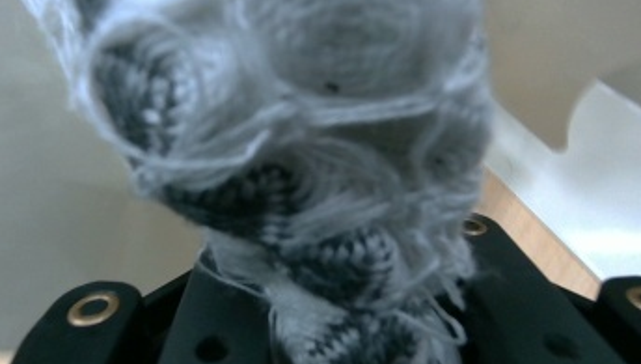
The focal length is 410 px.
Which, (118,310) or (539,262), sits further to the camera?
(539,262)

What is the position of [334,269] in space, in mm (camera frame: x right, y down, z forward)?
(2, 12, 58)

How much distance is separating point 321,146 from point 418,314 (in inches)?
1.22

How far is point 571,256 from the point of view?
7.14 inches

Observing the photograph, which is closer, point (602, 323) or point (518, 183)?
point (602, 323)

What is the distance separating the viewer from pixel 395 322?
0.062m

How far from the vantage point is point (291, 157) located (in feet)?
0.173

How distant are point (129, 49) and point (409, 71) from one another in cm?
3.5

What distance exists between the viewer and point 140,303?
0.067 m

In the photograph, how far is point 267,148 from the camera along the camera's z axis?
5.2cm

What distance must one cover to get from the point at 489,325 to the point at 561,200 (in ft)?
0.540

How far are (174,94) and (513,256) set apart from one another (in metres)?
0.063

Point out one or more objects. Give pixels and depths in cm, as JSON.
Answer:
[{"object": "bunched grey-and-white knitted cloth", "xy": [300, 139], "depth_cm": 5.2}]

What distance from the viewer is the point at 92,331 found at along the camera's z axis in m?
0.060

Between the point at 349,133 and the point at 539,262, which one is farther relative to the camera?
the point at 539,262

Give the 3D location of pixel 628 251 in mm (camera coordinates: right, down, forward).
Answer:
(132, 30, 178)

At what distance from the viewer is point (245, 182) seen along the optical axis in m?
0.053

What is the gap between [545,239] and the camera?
0.188 m
